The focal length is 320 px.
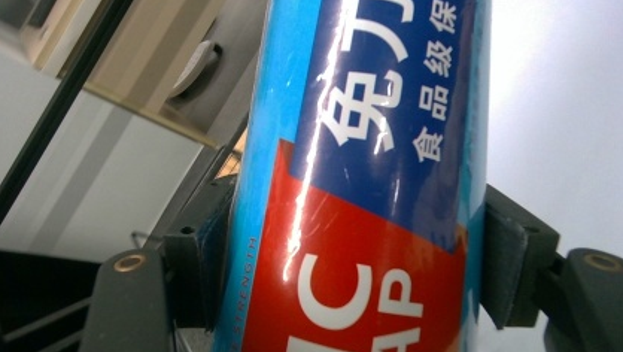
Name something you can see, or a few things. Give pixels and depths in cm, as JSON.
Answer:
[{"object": "tube", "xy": [359, 182], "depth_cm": 6.2}]

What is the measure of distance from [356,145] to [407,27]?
0.086 ft

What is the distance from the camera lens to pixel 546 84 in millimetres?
279

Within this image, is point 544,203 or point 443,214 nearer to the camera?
point 443,214

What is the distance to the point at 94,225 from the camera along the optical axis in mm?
1234

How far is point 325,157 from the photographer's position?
6.3 centimetres

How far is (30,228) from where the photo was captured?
3.587 feet

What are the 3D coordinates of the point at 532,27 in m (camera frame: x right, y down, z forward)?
(0.206, -0.138, 0.299)

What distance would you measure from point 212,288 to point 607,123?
0.311m

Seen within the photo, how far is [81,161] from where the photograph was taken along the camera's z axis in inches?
44.14

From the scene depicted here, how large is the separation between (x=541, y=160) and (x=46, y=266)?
1439 millimetres

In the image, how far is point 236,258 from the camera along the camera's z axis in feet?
0.231

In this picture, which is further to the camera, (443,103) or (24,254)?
(24,254)

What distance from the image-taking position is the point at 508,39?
0.309m

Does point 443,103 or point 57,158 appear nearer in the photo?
point 443,103

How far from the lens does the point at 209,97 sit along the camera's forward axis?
5.295 feet

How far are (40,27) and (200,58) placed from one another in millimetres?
670

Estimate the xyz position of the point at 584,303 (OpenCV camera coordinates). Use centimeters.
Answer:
(4.8, 2.2, 5.6)
